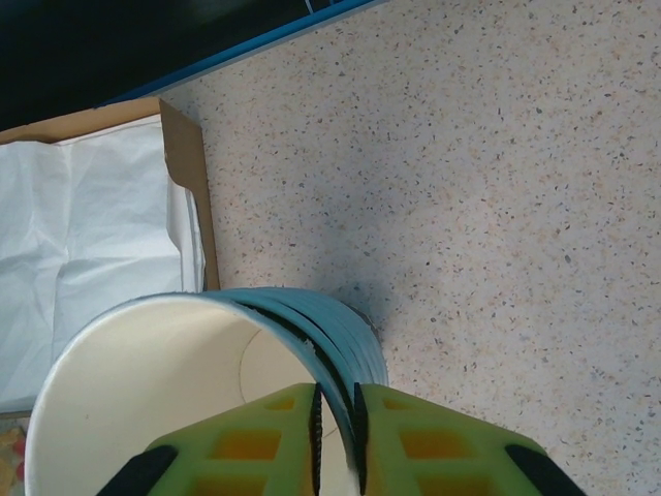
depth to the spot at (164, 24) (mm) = 307
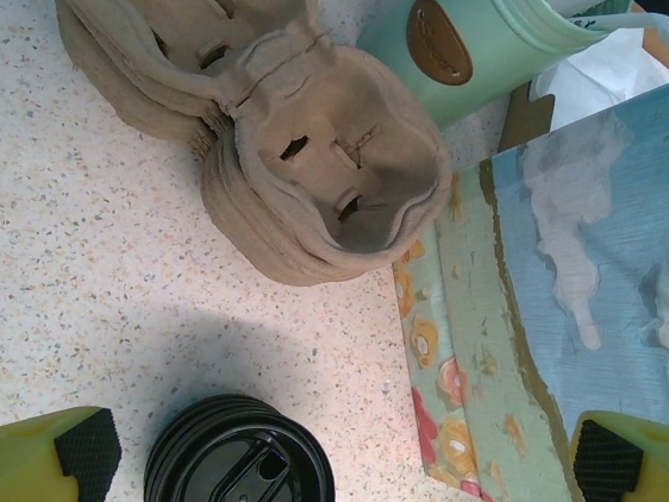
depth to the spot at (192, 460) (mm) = 219
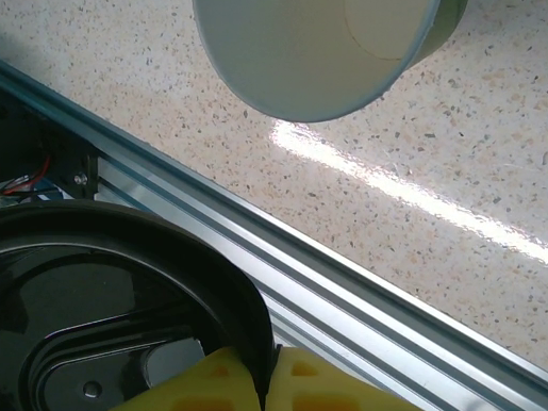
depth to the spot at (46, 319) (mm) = 95
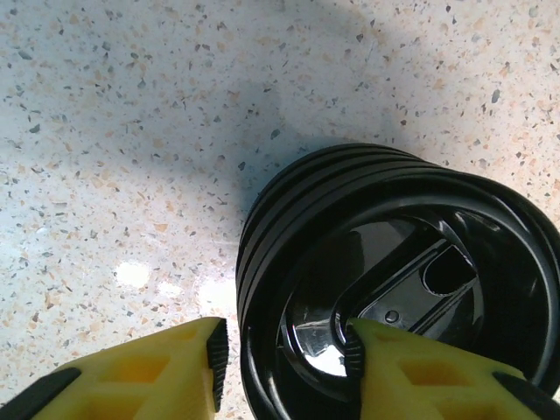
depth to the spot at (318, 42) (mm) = 130
